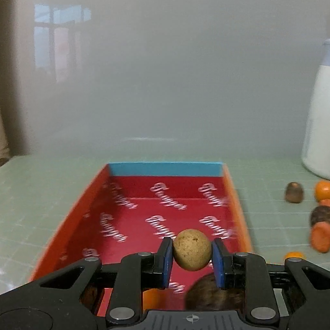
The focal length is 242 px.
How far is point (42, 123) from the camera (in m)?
0.545
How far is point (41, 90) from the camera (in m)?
0.501
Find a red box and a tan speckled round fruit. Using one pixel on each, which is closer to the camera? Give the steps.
Red box: at (161, 208), depth ≈ 33.4 cm
Tan speckled round fruit: at (192, 249), depth ≈ 12.8 cm
Comparison: 12.8 < 33.4
Closer to the camera: tan speckled round fruit
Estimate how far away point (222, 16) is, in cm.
40.5
